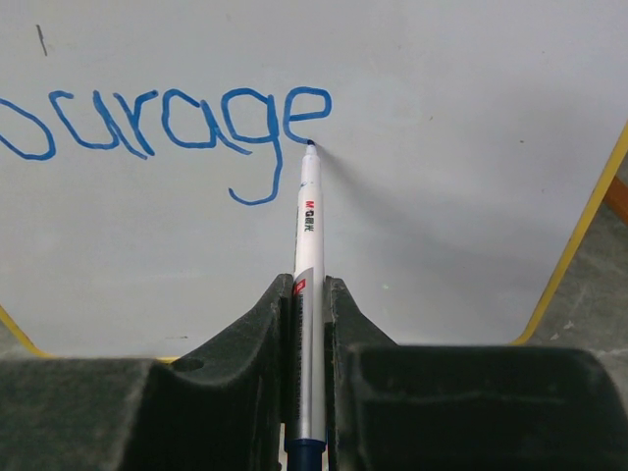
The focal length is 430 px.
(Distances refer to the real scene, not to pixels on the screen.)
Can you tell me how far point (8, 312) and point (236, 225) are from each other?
170 mm

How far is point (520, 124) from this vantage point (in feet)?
0.60

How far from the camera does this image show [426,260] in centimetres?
24.0

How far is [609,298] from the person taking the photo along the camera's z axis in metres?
0.33

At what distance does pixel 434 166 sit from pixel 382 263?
2.67 inches

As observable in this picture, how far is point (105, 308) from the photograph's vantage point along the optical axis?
0.891ft

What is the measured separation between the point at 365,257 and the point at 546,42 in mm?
132

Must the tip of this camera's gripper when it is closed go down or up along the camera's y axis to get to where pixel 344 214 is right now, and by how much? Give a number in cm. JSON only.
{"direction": "up", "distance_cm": 2.9}

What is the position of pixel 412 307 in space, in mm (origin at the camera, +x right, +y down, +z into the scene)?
(63, 46, 269)

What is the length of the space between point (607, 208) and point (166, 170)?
0.34 metres

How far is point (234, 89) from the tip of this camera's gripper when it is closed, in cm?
8.9

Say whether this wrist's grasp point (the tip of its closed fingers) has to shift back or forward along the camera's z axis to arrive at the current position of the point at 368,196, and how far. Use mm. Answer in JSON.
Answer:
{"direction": "forward", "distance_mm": 61}

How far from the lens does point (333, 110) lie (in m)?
0.18

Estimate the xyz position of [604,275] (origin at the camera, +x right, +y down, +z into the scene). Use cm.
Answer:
(23.7, 3.2, 33.5)

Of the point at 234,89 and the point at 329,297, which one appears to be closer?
the point at 329,297

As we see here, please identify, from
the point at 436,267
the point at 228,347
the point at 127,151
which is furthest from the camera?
the point at 436,267

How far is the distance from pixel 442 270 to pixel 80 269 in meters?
0.21

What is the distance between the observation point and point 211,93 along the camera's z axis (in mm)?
177

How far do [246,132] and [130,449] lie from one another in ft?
0.54

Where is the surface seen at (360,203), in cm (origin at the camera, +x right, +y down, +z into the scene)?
(2.4, -1.6, 21.3)

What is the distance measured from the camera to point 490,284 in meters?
0.25

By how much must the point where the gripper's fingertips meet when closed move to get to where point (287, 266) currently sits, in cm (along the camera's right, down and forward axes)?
(-1.5, 0.0, 9.5)

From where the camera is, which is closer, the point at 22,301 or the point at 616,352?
the point at 22,301

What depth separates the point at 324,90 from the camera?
17.5cm

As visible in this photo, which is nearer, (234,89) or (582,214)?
(234,89)

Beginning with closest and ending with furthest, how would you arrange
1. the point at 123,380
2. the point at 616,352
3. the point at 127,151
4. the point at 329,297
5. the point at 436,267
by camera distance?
the point at 123,380
the point at 329,297
the point at 127,151
the point at 436,267
the point at 616,352

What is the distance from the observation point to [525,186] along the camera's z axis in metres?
0.20
